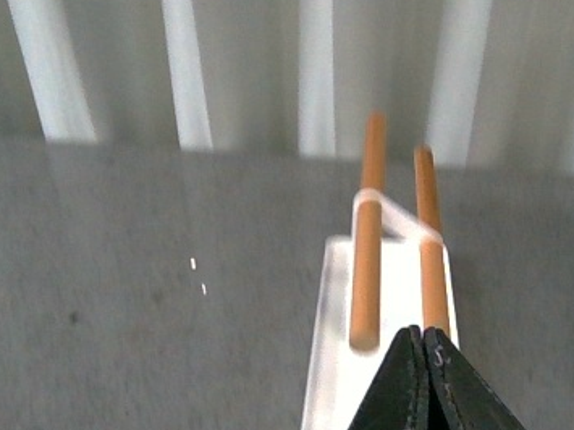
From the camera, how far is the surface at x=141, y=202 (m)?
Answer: Roughly 0.659 m.
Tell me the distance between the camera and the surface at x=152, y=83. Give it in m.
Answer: Roughly 0.759 m.
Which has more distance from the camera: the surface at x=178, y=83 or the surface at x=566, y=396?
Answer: The surface at x=178, y=83.
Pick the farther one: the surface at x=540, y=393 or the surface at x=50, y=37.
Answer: The surface at x=50, y=37.
